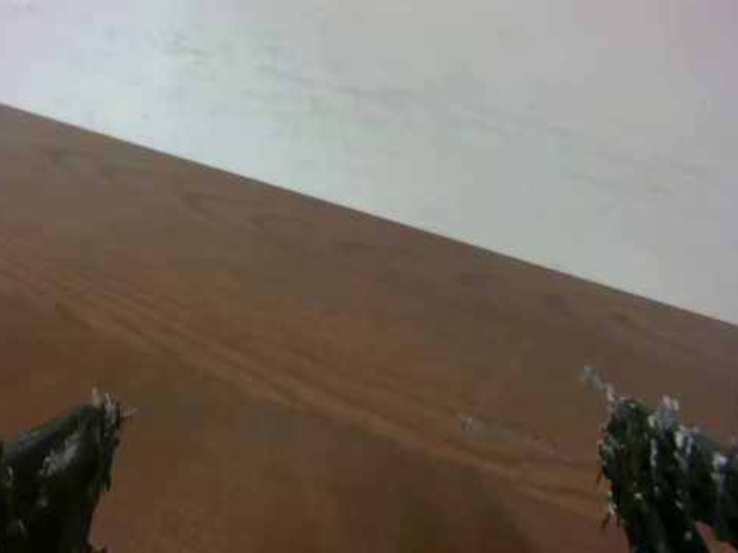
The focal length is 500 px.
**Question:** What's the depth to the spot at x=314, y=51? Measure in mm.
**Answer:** approx. 570 mm

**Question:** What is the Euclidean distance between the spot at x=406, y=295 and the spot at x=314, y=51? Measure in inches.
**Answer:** approx. 12.1 in

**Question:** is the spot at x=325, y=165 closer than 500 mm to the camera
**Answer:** no

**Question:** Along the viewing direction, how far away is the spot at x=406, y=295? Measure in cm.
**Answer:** approx. 48.9 cm

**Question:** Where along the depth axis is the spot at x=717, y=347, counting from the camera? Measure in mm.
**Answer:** approx. 535 mm

